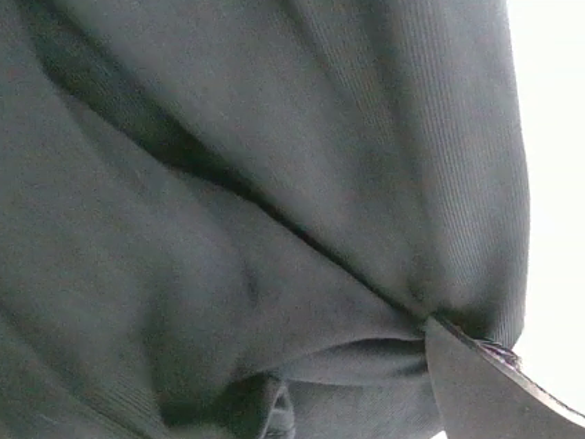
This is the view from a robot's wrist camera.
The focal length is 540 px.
what is distance between the spot at pixel (294,388) and the black t-shirt at (173,200) 6.5cm.
dist the spot at pixel (498,166) to the spot at pixel (80,326)? 8.7cm.
Assess if the spot at pixel (178,20) is at a larger distance from the camera than the spot at pixel (482,207). Answer yes or no. No.
How far is the spot at pixel (482,207) from the spot at pixel (324,177)? 3.5cm.
Which is the far one, the black t-shirt at (173,200) or the spot at pixel (294,388)? The spot at pixel (294,388).
Can you tell how far the spot at pixel (93,238) is from the camera? 9.6cm.
I want to know how far the spot at pixel (498,166) is from the camera. 11.1cm.
Would you say the spot at pixel (80,326) lies more than 6cm from where the camera is? Answer yes or no. Yes.
